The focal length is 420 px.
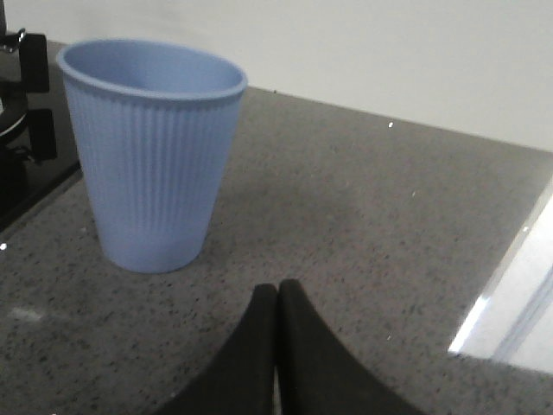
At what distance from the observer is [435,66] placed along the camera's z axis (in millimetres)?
499

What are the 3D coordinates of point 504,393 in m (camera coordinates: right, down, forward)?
(0.109, 0.095, 0.208)

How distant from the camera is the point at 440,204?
36.5 centimetres

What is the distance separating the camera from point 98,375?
0.176m

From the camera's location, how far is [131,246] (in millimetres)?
217

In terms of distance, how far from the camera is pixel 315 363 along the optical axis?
75 millimetres

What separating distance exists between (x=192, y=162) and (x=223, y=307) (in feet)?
0.257

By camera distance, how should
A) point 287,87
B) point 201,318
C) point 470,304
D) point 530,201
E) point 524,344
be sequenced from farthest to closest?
point 287,87 > point 530,201 > point 470,304 > point 524,344 > point 201,318

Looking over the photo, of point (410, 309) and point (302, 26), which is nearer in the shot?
point (410, 309)

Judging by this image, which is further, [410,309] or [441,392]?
[410,309]

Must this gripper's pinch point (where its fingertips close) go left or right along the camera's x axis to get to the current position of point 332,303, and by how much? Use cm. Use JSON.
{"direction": "right", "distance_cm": 2.9}

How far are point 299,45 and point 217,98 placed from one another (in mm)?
359

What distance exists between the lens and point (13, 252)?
0.225 m

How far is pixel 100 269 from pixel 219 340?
0.251 ft

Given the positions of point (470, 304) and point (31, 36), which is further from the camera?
point (31, 36)

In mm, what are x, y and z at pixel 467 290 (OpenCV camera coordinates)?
(119, 59, 271)

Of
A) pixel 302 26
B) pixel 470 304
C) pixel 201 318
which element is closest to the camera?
pixel 201 318

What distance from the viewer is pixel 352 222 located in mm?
313

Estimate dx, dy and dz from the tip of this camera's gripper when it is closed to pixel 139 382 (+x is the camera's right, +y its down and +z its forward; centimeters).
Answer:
(-5.9, 4.4, 5.9)

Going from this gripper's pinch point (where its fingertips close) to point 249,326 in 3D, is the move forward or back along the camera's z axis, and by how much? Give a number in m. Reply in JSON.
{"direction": "back", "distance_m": 0.028}

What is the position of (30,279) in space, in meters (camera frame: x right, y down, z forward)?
(-0.123, 0.040, 0.211)

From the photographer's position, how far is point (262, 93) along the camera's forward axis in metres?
0.524

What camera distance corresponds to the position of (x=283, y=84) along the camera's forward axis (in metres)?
0.536

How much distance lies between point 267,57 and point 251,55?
0.021 m

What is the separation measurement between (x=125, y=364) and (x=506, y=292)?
9.18 inches

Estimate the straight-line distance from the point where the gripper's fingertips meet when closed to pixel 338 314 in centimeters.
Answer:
12.2

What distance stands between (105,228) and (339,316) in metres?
0.131
